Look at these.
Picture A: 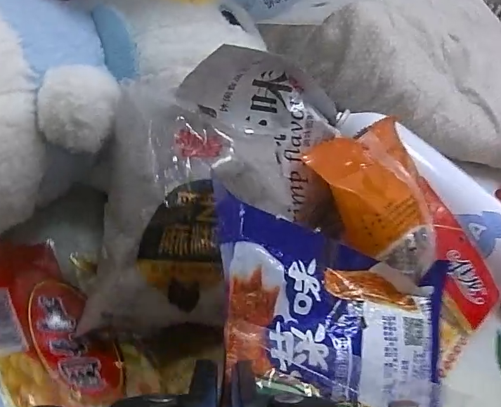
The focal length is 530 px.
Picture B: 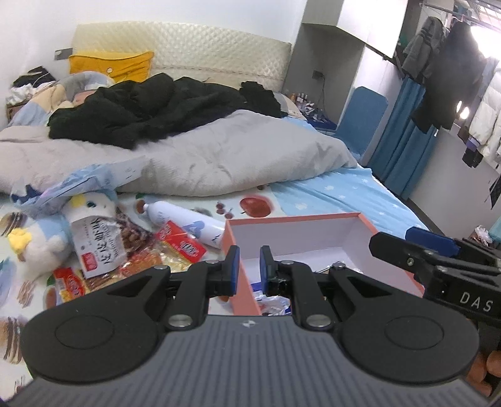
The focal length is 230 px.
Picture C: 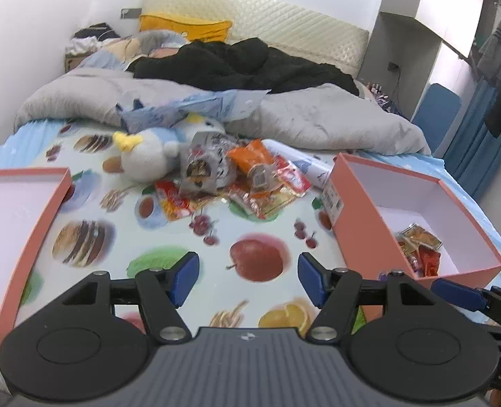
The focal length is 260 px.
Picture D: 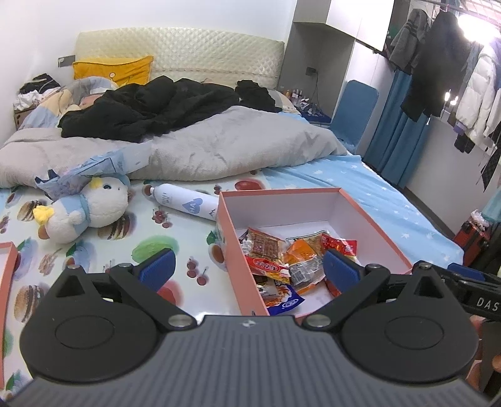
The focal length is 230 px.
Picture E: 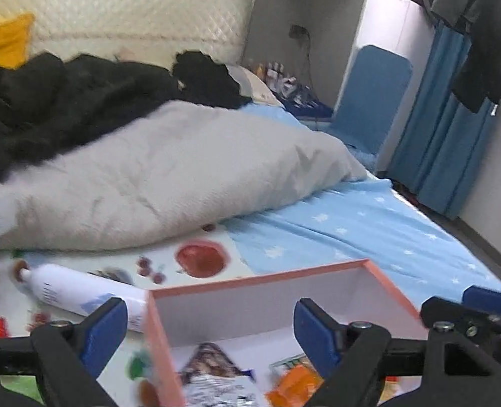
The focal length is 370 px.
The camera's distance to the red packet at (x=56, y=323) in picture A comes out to 0.195 m.
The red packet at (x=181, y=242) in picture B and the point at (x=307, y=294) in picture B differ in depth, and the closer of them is the point at (x=307, y=294) in picture B.
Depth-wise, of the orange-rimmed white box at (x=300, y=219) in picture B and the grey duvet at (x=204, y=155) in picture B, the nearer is the orange-rimmed white box.
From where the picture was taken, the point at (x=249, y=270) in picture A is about 0.186 m away.
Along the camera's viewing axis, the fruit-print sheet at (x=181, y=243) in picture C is 0.387 m out.
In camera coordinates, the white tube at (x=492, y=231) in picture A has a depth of 0.344 m.
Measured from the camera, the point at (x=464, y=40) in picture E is 1.926 m away.
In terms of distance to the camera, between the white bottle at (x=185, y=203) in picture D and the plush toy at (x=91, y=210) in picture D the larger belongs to the white bottle.
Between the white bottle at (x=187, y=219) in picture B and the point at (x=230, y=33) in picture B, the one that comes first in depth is the white bottle at (x=187, y=219) in picture B.
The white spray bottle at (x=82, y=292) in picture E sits 0.452 m from the camera.
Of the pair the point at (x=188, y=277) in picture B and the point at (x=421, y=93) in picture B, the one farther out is the point at (x=421, y=93) in picture B.
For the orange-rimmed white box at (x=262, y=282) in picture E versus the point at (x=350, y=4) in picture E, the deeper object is the point at (x=350, y=4) in picture E.
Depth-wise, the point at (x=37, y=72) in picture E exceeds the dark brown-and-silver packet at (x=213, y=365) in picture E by 0.313 m.
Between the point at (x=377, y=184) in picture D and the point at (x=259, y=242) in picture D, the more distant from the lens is the point at (x=377, y=184) in picture D.
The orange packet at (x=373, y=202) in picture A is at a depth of 0.238 m.
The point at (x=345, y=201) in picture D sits 0.585 m from the camera.
